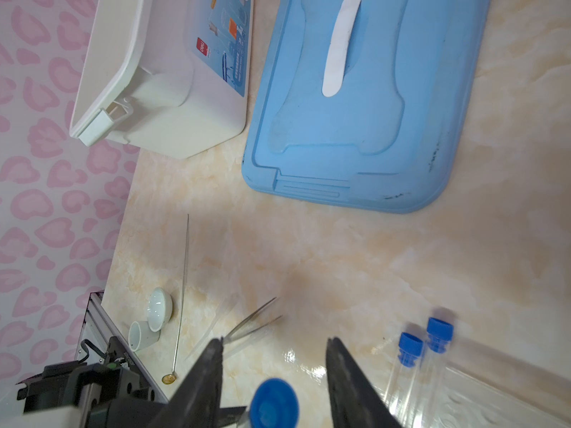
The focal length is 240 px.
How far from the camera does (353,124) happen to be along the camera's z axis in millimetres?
245

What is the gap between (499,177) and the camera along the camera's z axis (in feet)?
0.602

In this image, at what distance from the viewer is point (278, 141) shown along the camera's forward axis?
11.87 inches

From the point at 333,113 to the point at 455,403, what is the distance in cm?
25.2

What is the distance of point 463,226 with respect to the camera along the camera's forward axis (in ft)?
0.626

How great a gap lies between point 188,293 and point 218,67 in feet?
1.042

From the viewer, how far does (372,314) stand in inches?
8.53

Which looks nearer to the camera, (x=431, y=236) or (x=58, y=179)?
(x=431, y=236)

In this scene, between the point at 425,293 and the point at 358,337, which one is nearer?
the point at 425,293

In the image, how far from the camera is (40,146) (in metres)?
0.532

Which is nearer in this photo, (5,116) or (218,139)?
(218,139)

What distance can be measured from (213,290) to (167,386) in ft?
0.569

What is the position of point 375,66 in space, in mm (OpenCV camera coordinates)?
(88, -136, 243)

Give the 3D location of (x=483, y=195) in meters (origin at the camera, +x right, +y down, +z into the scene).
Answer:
(0.146, -0.013, 0.187)

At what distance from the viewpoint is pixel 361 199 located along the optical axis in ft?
0.739

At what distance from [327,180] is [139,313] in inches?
17.90

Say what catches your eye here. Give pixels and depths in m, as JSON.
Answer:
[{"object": "tweezers", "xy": [244, 325], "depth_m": 0.300}, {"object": "thin rod", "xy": [182, 289], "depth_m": 0.391}]

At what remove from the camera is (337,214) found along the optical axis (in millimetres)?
254
